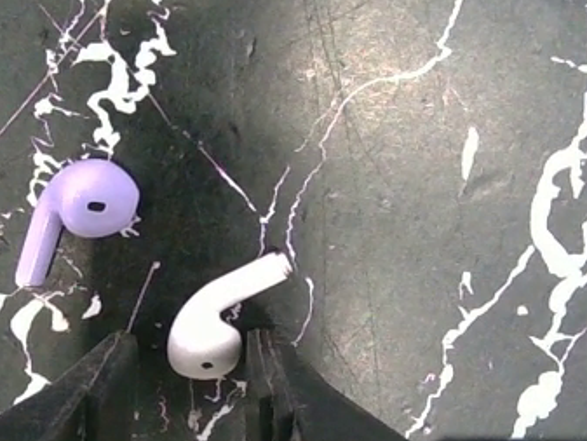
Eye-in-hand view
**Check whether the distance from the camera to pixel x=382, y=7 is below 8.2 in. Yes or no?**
Yes

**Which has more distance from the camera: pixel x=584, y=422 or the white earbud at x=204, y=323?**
Pixel x=584, y=422

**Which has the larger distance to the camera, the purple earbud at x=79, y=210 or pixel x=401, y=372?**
Pixel x=401, y=372

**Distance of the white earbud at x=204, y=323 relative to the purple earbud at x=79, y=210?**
1.4 in

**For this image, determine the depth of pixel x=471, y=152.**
5.7 in

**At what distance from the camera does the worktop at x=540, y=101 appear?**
5.7 in

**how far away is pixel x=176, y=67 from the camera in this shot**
5.3 in

